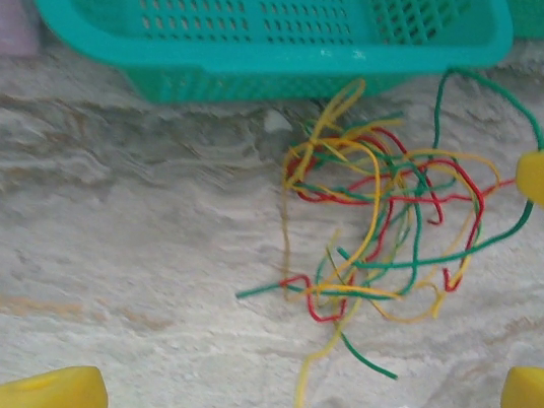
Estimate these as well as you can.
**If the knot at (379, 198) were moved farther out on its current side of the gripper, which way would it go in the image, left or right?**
right

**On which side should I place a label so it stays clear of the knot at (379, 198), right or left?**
left

